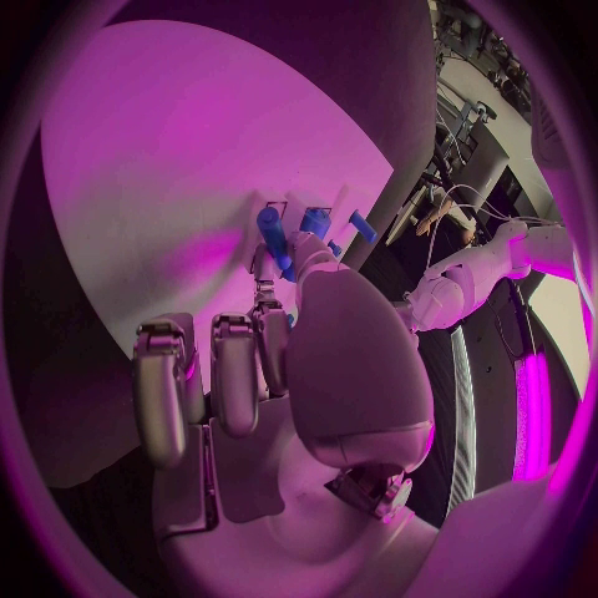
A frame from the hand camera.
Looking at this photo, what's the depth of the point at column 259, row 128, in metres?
0.074
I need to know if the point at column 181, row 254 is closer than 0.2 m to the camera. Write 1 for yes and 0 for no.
1
